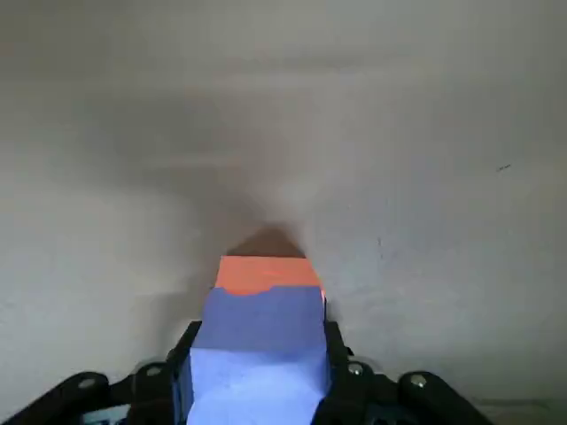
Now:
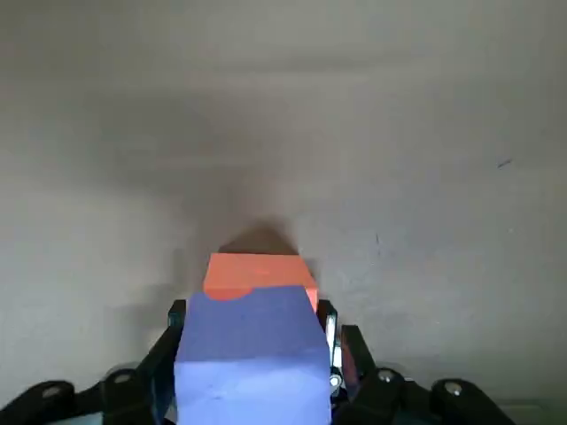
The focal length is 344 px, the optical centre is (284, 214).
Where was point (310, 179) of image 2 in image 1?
[315, 186]
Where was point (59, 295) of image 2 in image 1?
[81, 294]
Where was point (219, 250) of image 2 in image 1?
[229, 253]
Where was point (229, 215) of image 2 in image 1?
[238, 220]
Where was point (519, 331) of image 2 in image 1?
[518, 332]
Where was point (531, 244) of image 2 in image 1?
[527, 248]
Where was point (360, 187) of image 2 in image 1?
[362, 193]
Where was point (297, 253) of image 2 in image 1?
[304, 256]
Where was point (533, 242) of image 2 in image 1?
[530, 246]
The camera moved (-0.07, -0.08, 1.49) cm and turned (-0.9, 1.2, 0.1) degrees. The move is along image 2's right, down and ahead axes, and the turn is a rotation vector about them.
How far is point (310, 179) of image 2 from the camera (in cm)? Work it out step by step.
In image 1: (315, 186)
Lens distortion: small
Without the rotation = (315, 186) rotated by (0.9, -1.2, -0.1) degrees = (308, 181)
Shift in x = 308 - 310 = -2 px, too small to triangulate
Estimated depth ≈ 23.5 cm
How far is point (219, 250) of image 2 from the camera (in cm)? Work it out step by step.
In image 1: (229, 253)
Lens distortion: small
Without the rotation = (229, 253) rotated by (0.9, -1.2, -0.1) degrees = (222, 248)
Shift in x = 222 - 219 = 3 px, too small to triangulate
Estimated depth ≈ 23.9 cm
